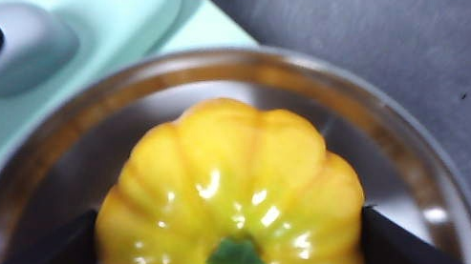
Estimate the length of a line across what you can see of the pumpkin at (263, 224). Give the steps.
Real size ≈ 7.0 cm
Edges: (96, 224), (359, 224)
Apparent size = 359 − 96 = 263 px
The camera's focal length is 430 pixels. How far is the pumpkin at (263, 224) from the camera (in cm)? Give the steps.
Depth = focal length × real size / apparent size = 430 × 7.0 / 263 = 11.4 cm
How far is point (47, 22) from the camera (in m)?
0.156
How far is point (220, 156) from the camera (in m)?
0.111
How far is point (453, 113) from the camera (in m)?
0.285
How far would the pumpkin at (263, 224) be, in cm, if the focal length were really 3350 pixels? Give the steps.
Depth = focal length × real size / apparent size = 3350 × 7.0 / 263 = 89.2 cm
